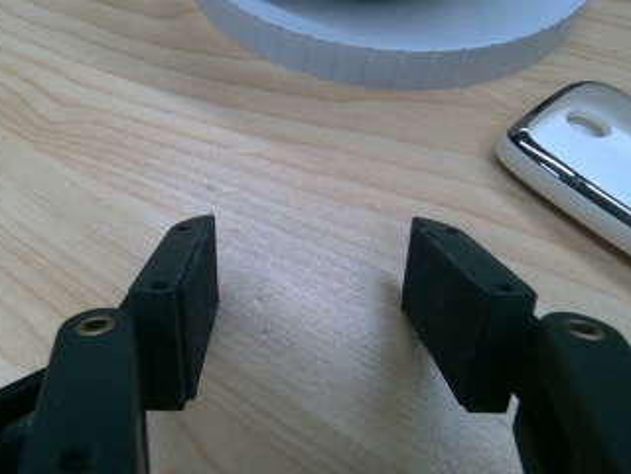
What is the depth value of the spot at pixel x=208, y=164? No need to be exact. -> ~13 cm
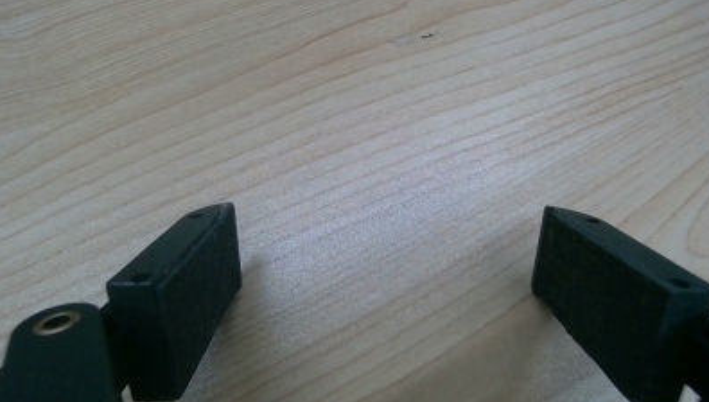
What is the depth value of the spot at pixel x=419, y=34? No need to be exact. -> ~15 cm
